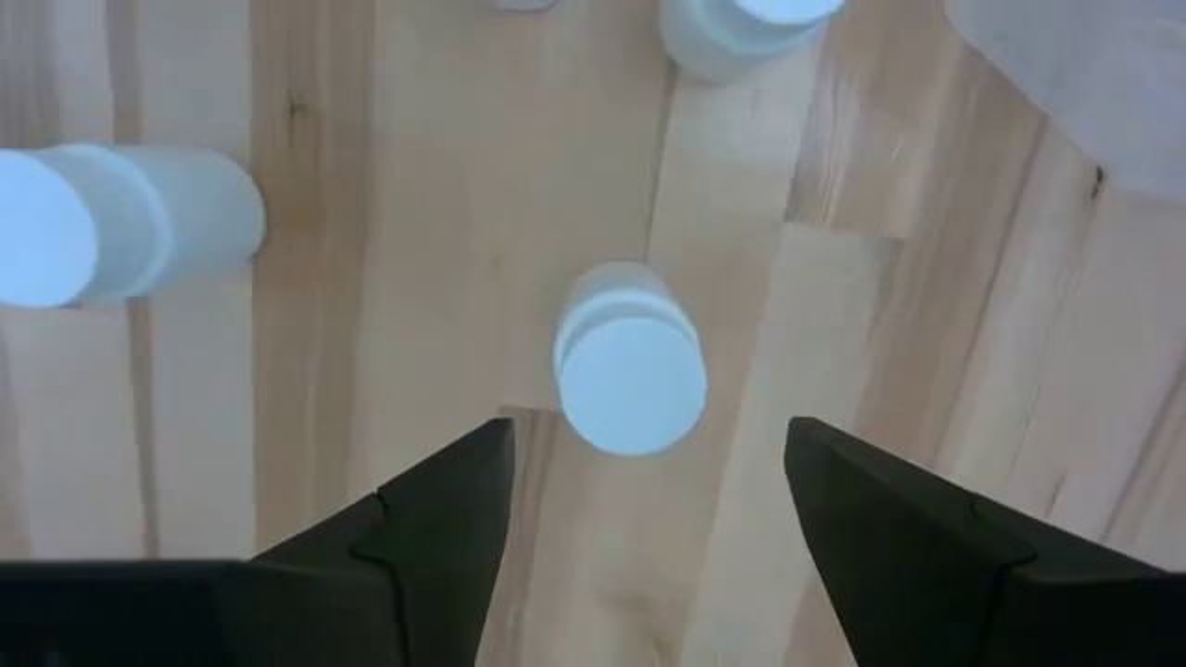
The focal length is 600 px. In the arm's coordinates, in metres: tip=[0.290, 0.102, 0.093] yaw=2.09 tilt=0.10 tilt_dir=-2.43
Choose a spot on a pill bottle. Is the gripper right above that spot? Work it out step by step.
Pill bottle: at (630, 362)
Where the gripper would land: (643, 378)
Gap right in the picture ≈ -0.003 m
Gap up in the picture ≈ 0.004 m
Picture right, in the arm's axes = (cos(yaw), sin(yaw)) = (cos(2.09), sin(2.09)) = (-0.496, 0.868)
Picture up, in the arm's axes = (-sin(yaw), cos(yaw)) = (-0.868, -0.496)
Move = gap right × picture right + gap up × picture up = -0.003 × (-0.496, 0.868) + 0.004 × (-0.868, -0.496) = (-0.002, -0.005) m
New position = tip + move = (0.290, 0.102) + (-0.002, -0.005) = (0.288, 0.097) m
Length of the move = √((-0.002)² + (-0.005)²) = 0.005 m
Lined up (within 0.02 m)? 0.005 < 0.02, so yes
